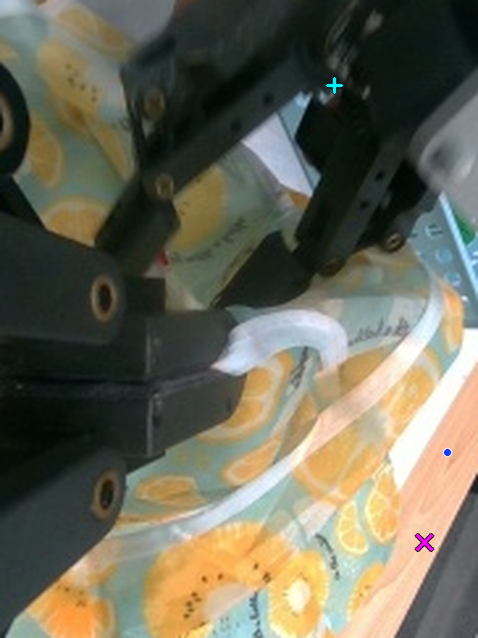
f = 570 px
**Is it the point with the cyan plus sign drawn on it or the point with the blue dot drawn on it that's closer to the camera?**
The point with the cyan plus sign drawn on it

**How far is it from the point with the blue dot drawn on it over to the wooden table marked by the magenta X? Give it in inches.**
2.9 inches

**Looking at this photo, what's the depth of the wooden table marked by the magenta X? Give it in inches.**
17.2 inches

